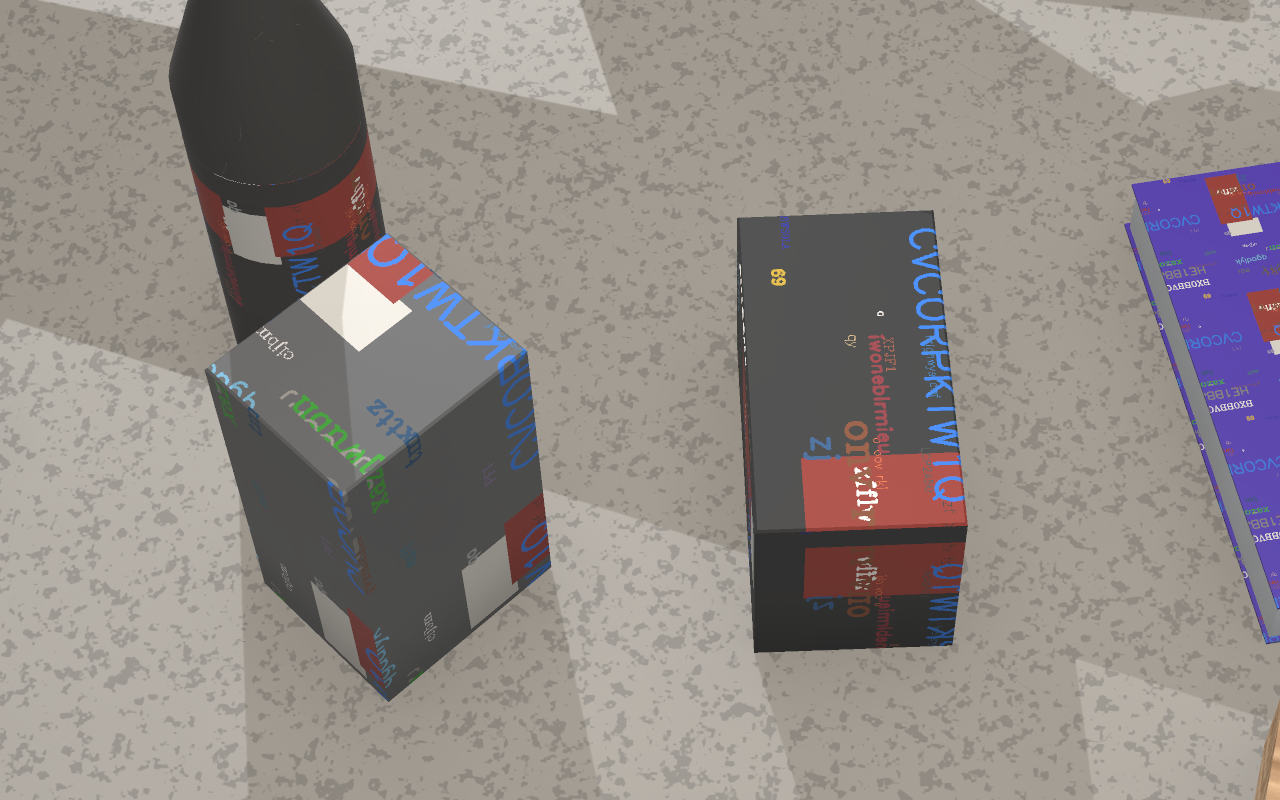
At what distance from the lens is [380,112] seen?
1.049m

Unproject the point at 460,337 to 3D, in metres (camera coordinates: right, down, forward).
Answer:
(-0.054, -0.019, 0.830)

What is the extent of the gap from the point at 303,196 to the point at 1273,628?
349 mm

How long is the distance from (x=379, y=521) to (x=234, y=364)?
0.065 m

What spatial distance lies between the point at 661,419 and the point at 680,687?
0.351 ft

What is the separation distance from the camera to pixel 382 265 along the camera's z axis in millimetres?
846

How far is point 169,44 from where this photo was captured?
3.518 ft

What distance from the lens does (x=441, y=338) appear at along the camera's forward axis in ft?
2.722

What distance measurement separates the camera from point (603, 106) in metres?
1.047

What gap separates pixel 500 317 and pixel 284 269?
0.101 meters

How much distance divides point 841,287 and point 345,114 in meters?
0.171

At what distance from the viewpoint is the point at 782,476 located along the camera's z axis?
2.816ft

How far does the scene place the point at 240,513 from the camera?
0.948m

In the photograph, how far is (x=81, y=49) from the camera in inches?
42.21

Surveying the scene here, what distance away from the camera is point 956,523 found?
2.779ft

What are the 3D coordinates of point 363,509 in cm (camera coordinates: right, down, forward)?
(-8.2, 3.3, 81.3)

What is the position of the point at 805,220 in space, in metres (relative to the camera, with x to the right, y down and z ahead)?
(0.055, -0.060, 0.916)

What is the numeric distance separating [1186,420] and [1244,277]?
0.179 ft

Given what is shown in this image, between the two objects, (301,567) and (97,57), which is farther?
(97,57)

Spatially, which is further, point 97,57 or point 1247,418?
point 97,57

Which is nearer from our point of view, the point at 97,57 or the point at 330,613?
the point at 330,613
